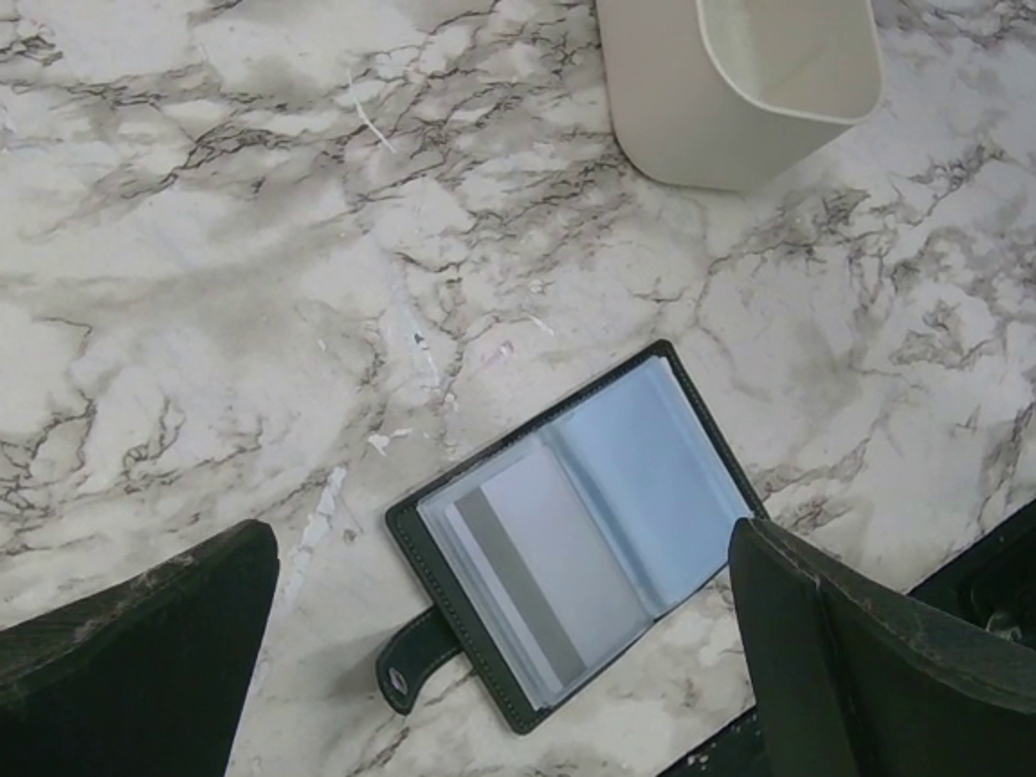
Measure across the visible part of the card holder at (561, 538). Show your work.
Actual size ≈ 10.0 cm
Opposite edges: (484, 451), (613, 659)
Size in the image = sqrt((613 - 484)^2 + (659 - 451)^2) = 245 px
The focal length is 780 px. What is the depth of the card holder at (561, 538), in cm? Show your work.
Distance = focal length * actual size / size in the image = 780 * 10.0 / 245 = 31.8 cm
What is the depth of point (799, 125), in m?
0.328
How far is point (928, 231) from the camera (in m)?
0.469
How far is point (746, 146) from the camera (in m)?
0.344
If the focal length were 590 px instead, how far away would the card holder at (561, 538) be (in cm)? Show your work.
Distance = focal length * actual size / size in the image = 590 * 10.0 / 245 = 24.1 cm
